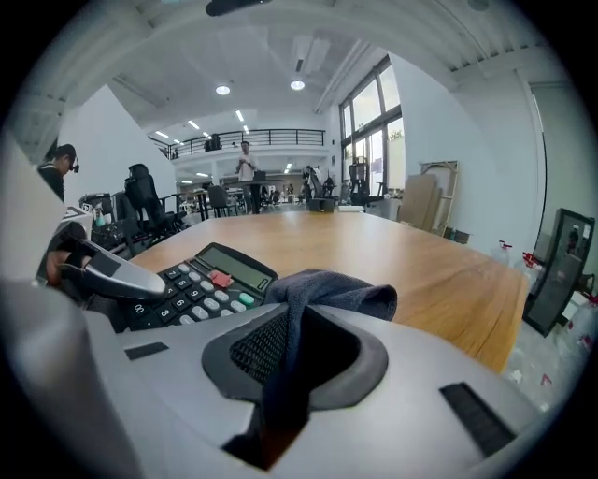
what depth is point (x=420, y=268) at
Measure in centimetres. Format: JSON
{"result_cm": 21.9}

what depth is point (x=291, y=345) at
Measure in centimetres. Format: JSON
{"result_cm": 8.4}

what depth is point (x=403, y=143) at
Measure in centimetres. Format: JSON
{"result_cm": 248.6}

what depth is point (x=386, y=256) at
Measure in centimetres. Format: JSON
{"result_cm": 27.9}

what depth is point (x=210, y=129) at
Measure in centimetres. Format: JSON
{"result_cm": 470.9}

